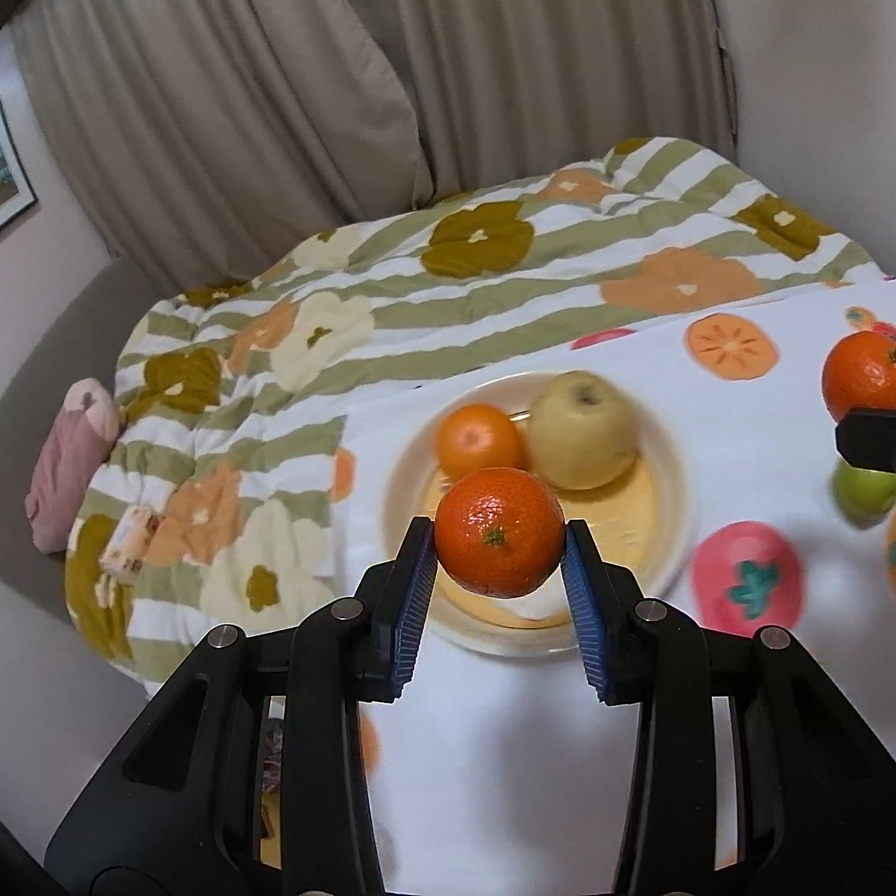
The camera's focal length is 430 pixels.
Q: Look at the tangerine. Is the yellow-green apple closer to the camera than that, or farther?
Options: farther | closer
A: farther
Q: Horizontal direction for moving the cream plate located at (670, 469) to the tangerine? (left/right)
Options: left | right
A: left
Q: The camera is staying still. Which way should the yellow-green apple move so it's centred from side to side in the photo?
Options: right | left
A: left
